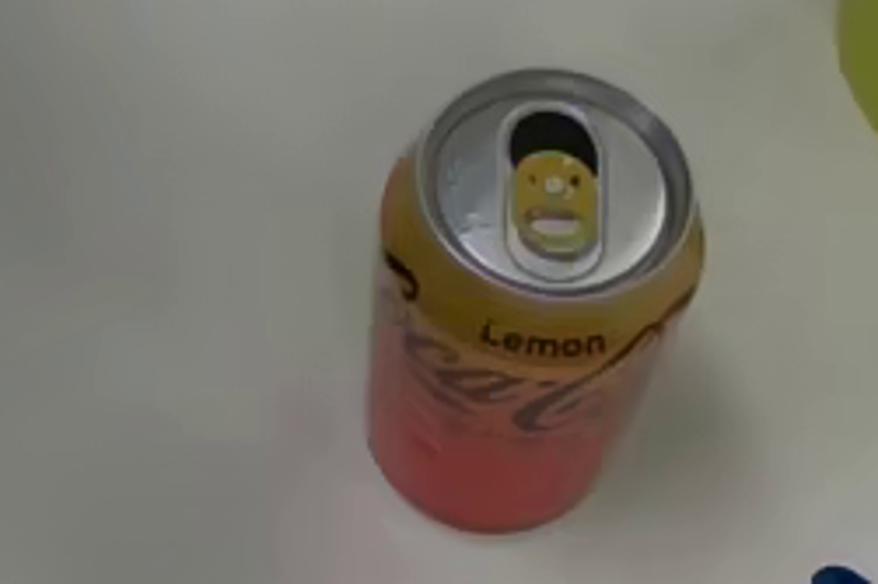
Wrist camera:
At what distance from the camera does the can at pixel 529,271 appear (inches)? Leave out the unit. 10.2
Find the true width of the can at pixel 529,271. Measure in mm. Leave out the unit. 59
